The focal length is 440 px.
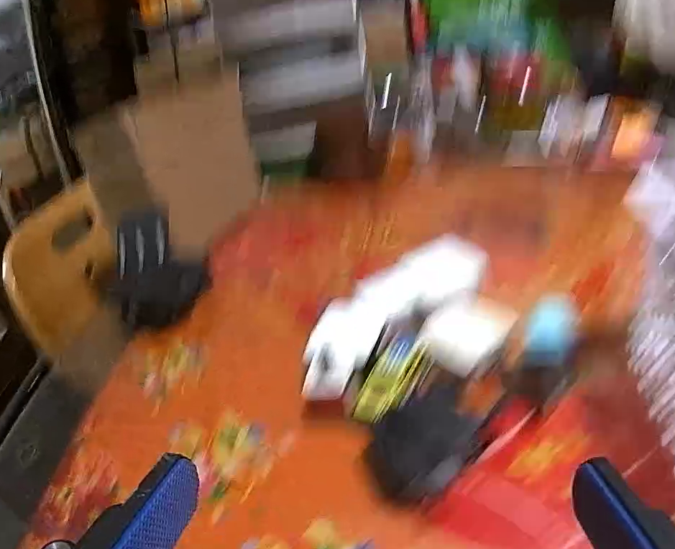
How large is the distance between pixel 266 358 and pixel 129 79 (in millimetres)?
1106

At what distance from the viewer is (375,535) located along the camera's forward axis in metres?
0.199

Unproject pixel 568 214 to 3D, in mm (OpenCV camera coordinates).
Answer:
(276, -80, 479)

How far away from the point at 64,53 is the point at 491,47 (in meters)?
1.086

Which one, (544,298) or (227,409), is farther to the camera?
(544,298)

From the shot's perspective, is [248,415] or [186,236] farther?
[186,236]

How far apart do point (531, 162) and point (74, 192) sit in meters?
0.744

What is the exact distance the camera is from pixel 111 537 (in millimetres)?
68

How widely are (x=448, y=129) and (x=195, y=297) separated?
475 mm

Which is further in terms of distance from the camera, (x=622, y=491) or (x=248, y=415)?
(x=248, y=415)

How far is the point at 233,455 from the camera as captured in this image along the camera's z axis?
10.31 inches

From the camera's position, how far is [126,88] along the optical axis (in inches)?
42.21

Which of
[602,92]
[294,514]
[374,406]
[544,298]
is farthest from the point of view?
[602,92]

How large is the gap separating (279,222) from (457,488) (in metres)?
0.436

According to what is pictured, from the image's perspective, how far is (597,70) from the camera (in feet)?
3.422

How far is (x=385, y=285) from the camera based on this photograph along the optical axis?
34.6cm

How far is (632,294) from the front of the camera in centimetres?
32.6

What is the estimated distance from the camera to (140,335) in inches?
16.01

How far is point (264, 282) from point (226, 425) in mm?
190

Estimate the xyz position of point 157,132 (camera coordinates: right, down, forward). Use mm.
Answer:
(-202, -161, 448)

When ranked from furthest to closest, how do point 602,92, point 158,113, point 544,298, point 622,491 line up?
point 602,92, point 158,113, point 544,298, point 622,491

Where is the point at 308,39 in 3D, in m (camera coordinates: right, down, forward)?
(-0.056, -0.379, 0.638)

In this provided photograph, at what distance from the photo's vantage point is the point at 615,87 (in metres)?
1.044
